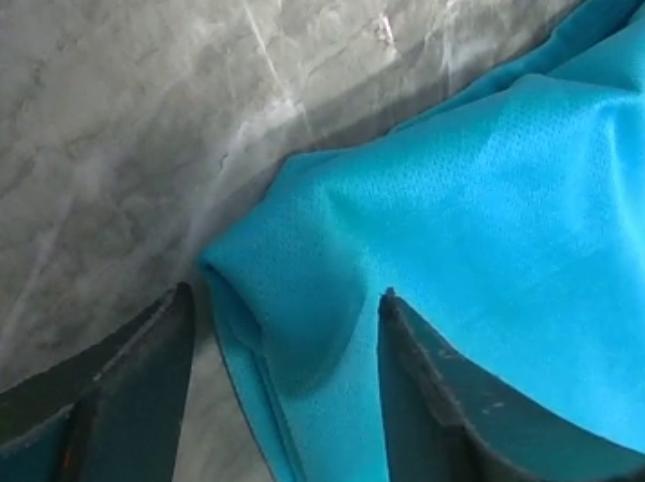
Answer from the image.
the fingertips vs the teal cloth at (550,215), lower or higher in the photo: lower
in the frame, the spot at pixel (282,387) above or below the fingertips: below
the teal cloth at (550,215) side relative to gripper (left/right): right
